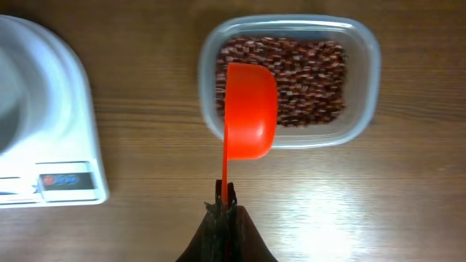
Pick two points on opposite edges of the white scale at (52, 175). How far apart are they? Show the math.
True span ≈ 20.7 cm
Edge pixels: (54, 34), (54, 205)
Span in pixels = 205 − 34 = 171 px
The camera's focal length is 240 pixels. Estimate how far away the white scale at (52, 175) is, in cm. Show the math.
Distance from the camera = focal length × true span ÷ span in pixels = 240 × 20.7 ÷ 171 = 29.1 cm
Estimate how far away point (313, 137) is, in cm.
23.4
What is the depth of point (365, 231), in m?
0.332
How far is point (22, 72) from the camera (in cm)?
21.2
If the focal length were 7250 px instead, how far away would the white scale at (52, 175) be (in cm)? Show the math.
Distance from the camera = focal length × true span ÷ span in pixels = 7250 × 20.7 ÷ 171 = 877.6 cm
